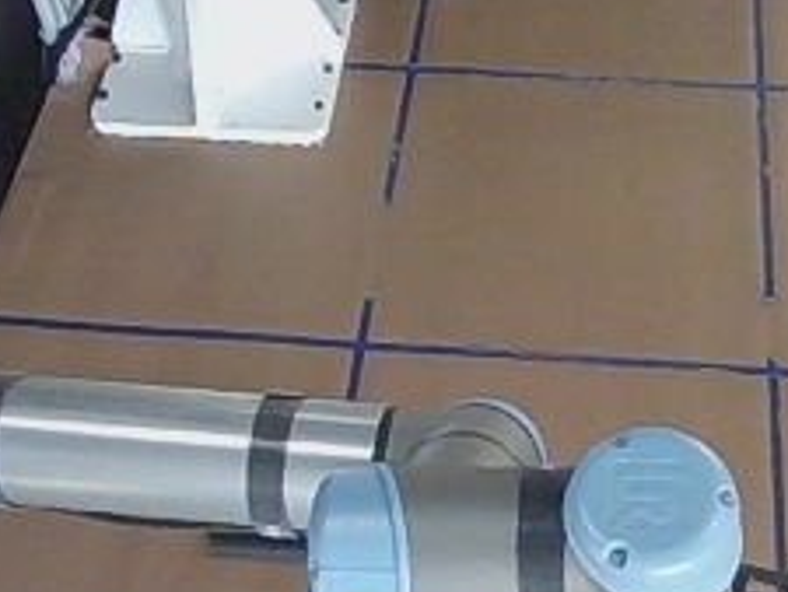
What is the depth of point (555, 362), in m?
1.240
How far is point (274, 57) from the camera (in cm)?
142.1
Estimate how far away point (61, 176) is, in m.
1.384
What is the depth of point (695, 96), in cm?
145.7
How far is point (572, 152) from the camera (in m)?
1.405
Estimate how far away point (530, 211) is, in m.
1.356
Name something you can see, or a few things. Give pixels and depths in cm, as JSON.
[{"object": "white pedestal column", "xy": [218, 33], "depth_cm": 138.1}]
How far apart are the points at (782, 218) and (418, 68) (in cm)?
45.7
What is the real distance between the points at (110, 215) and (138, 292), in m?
0.112
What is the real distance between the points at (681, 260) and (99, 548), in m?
0.623
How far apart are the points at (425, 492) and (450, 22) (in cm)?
106.3
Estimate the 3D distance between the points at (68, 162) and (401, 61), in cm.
38.7
